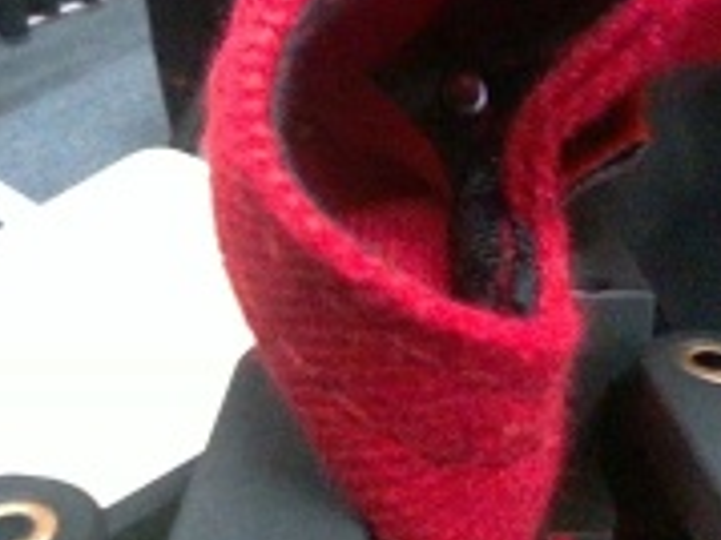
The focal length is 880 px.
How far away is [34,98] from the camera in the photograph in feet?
6.677

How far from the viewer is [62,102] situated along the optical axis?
201.6 centimetres

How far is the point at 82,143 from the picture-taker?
185.8 centimetres

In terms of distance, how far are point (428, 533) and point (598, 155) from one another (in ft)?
0.112

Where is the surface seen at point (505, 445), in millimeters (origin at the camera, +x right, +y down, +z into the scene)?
(10, 12, 61)

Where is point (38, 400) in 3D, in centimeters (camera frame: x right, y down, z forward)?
(-16.4, 6.6, 45.7)

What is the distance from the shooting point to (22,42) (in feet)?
7.602

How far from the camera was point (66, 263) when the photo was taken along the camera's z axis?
1.798 ft

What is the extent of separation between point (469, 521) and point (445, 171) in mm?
29

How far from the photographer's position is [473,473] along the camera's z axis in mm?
62

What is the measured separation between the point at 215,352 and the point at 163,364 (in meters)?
0.028

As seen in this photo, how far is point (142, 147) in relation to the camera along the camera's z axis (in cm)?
182.2

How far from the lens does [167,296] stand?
520 millimetres

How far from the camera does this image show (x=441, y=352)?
0.057 metres

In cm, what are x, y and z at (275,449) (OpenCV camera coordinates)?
(-0.6, 1.3, 6.8)

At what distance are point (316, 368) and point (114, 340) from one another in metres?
0.451

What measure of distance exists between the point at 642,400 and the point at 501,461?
0.062 feet
